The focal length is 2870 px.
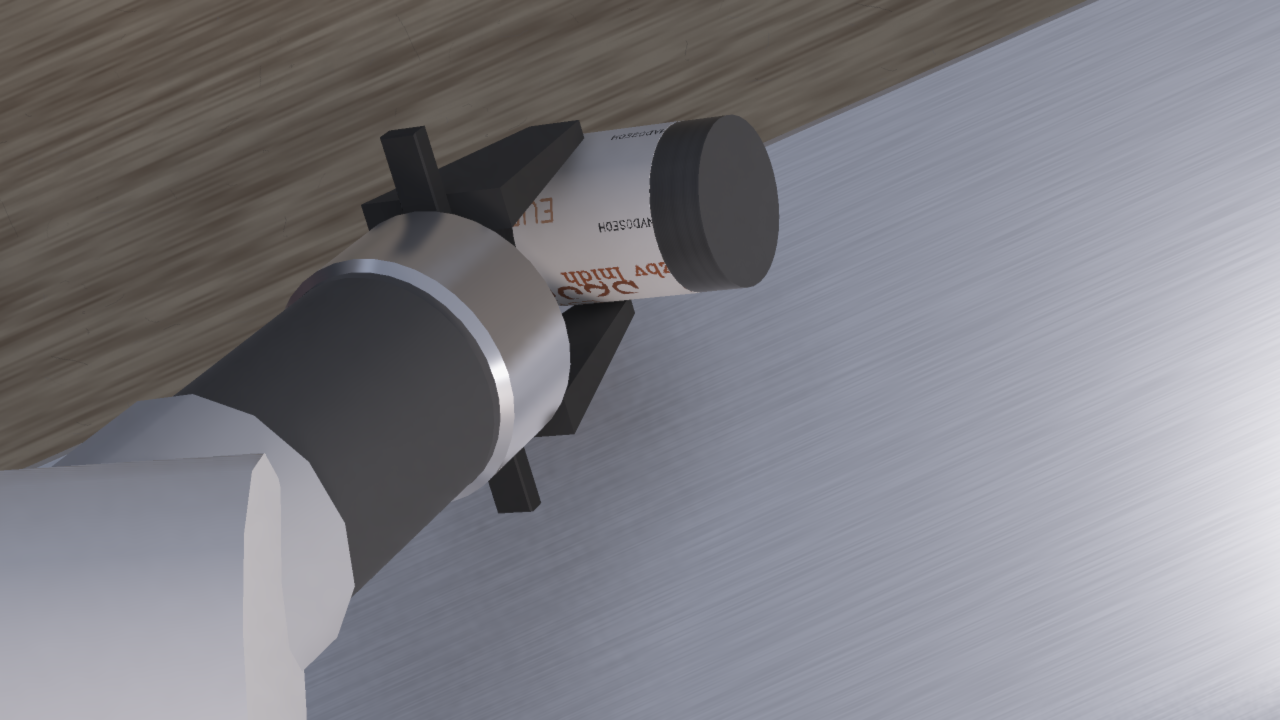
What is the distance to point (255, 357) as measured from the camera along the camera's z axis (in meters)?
0.665

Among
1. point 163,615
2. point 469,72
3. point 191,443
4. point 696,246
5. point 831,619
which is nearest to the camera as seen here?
point 163,615

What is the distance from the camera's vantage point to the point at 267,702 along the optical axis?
579mm

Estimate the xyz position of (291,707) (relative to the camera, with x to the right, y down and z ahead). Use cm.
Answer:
(-7.5, 7.5, 61.6)

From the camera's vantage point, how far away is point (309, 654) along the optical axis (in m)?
0.636

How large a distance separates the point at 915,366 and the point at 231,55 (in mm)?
860

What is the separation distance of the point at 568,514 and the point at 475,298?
33.2 cm

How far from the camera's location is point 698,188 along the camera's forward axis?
2.504 ft

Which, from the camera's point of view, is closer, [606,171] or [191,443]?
[191,443]

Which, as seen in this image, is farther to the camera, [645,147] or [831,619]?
[831,619]

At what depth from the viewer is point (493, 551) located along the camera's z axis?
1026 mm

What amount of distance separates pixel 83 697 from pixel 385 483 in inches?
4.83

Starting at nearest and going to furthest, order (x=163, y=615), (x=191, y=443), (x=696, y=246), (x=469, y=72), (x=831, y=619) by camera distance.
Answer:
(x=163, y=615) → (x=191, y=443) → (x=696, y=246) → (x=831, y=619) → (x=469, y=72)

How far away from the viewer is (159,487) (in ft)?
1.892

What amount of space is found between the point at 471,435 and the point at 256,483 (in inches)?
4.51

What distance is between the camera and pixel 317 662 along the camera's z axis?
1023 millimetres

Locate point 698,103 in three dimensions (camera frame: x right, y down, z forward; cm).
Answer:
(3.6, -15.9, 178.6)

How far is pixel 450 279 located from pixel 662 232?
0.284 ft

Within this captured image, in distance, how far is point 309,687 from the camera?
1022mm

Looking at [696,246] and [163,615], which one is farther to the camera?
[696,246]

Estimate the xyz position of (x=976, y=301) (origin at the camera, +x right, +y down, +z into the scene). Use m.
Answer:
(0.121, -0.021, 1.032)

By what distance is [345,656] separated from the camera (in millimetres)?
1023

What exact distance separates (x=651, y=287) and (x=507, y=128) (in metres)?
1.011
